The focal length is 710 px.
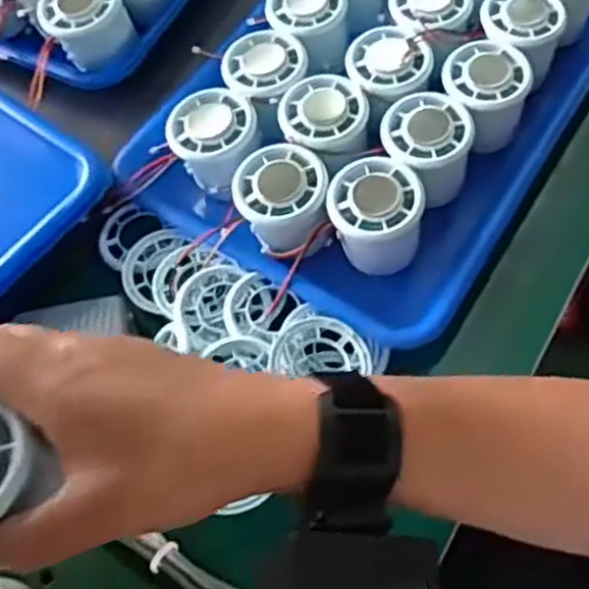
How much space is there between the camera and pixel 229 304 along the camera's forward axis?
0.437 meters

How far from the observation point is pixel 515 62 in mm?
440

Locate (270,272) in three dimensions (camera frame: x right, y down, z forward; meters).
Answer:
(-0.014, -0.015, 0.452)

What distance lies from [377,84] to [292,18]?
8.5 centimetres

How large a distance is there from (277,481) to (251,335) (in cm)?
14.6

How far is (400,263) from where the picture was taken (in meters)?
0.454

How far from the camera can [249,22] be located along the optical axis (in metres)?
0.527

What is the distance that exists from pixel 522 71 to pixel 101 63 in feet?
0.998

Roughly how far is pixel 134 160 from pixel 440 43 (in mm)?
226

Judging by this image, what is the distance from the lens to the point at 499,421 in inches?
12.45

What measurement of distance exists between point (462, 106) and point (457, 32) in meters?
0.072

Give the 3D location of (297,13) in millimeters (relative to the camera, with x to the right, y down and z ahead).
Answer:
(2, -197, 486)

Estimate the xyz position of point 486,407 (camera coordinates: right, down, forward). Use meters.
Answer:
(0.086, 0.049, 0.317)

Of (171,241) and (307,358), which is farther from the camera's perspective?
(171,241)

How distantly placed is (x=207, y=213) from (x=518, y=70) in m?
0.227

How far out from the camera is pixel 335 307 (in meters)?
0.437

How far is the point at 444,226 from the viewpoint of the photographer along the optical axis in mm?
463

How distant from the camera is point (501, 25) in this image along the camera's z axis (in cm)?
45.2

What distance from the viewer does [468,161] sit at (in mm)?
468
